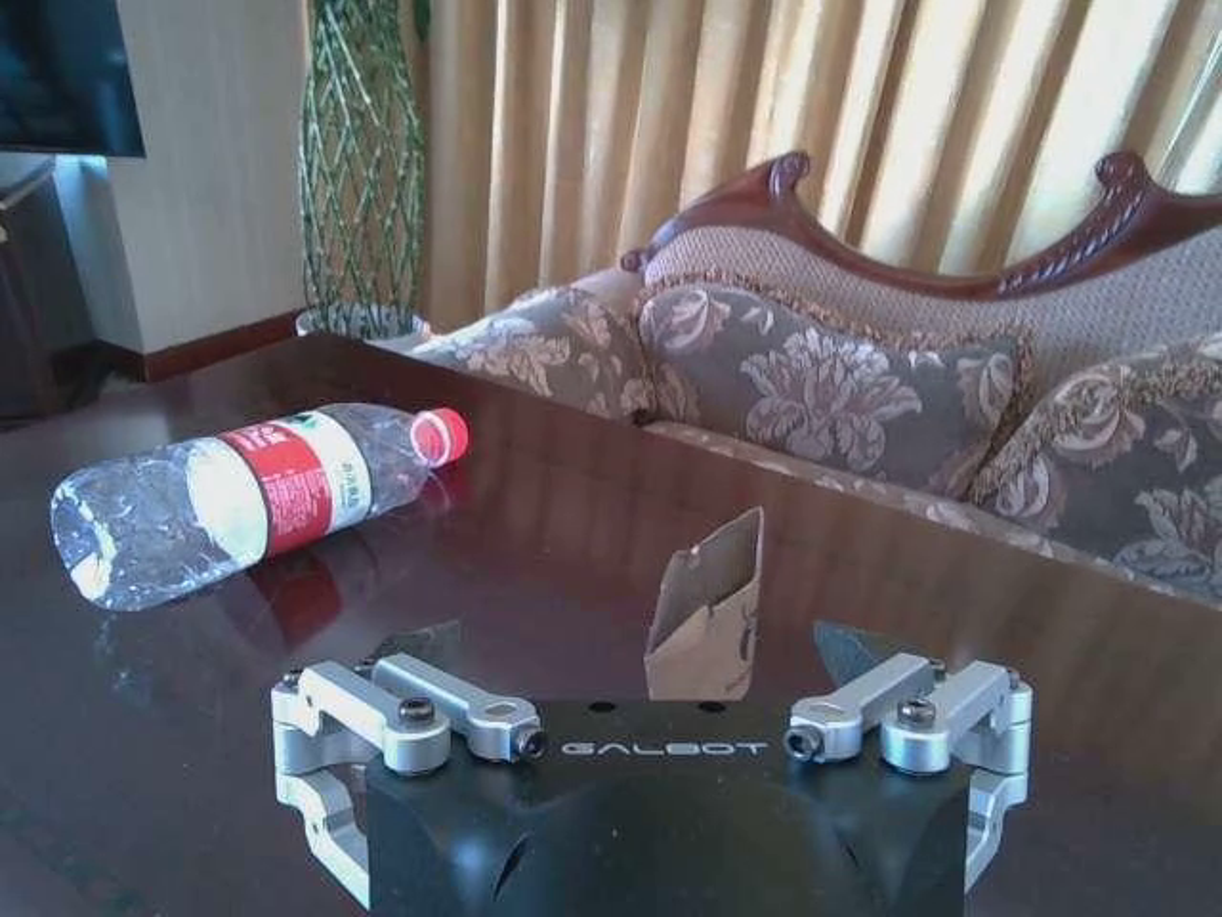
Jaw opening for the bottle, in centimetres? Reply in plain English.
Close to 5.9 cm.

Along whichever side is longest, how long is the bottle, in centimetres? Reply in plain English.
Probably 20.7 cm.

If I'm looking through this camera, how far away is the bottle, in centimetres? Reply in plain English.
Depth: 30.0 cm.

